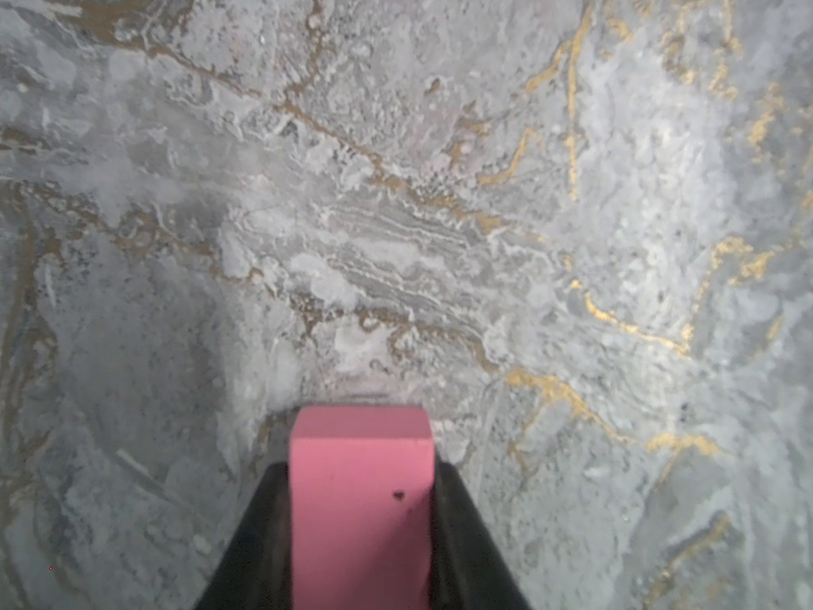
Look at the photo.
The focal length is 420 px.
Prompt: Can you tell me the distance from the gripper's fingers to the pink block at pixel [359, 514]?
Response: 0.6 in

